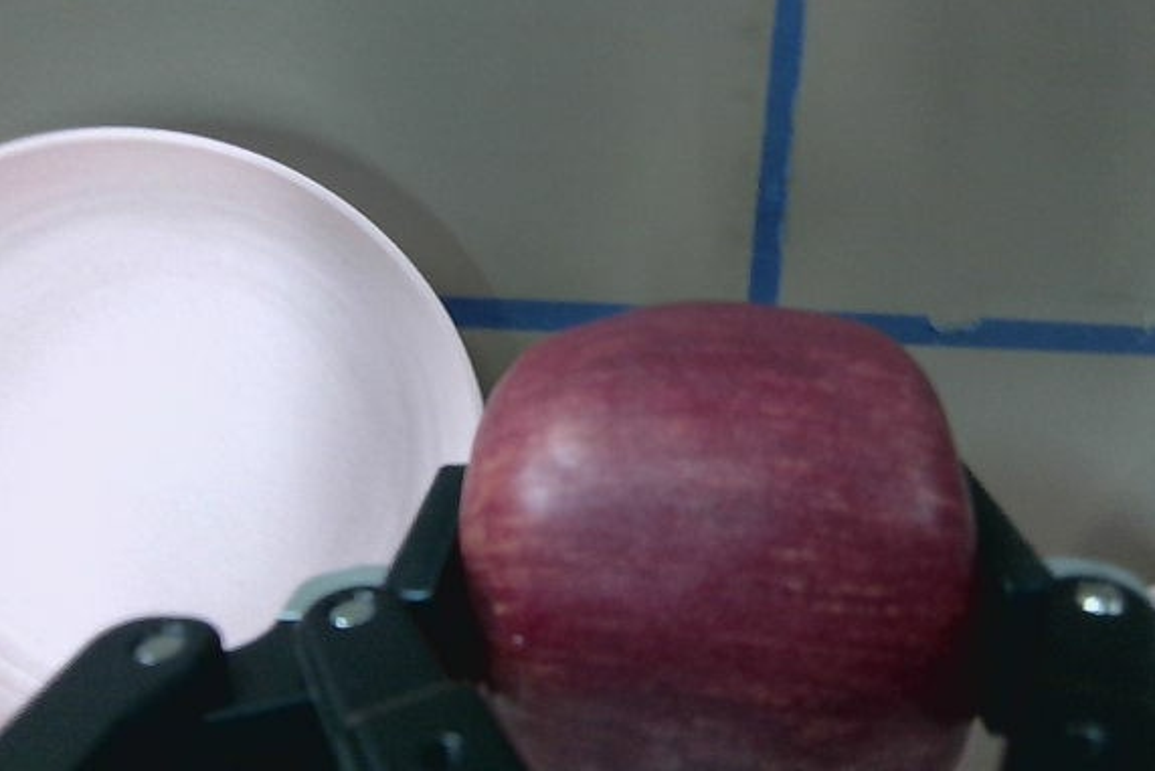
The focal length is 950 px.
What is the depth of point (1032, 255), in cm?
30.4
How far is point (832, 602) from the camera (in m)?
0.110
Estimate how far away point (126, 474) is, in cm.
28.7
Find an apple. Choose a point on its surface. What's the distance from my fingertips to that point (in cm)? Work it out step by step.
Where the fingertips would meet: at (697, 511), depth ~ 15.9 cm
Apple: at (719, 543), depth ~ 11.1 cm
Forward = object depth - fingertip depth = 11.1 - 15.9 = -4.8 cm
Right of the fingertips ~ -0.1 cm
Down from the fingertips ~ -0.8 cm
Straight-line distance = sqrt(forward**2 + right**2 + down**2) = sqrt((-4.8)**2 + (-0.1)**2 + (-0.8)**2) = 4.9 cm
